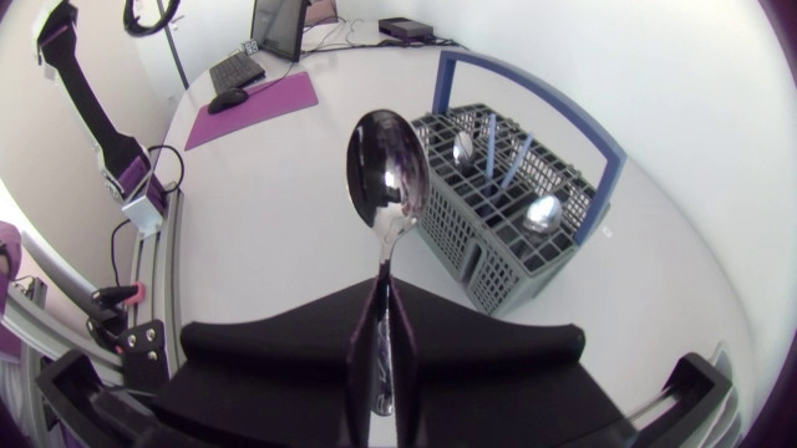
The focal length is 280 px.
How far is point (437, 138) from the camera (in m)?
0.30
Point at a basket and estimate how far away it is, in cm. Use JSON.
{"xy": [504, 260], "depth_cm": 20.8}
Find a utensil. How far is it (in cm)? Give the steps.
Location: (463, 143)
Edges: (463, 131), (463, 171)
Size in the image = 171 − 131 = 40 px
Actual size ≈ 3.7 cm
Depth = focal length × actual size ÷ size in the image = 280 × 3.7 ÷ 40 = 25.9 cm
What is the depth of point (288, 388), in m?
0.04
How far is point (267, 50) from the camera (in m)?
0.97
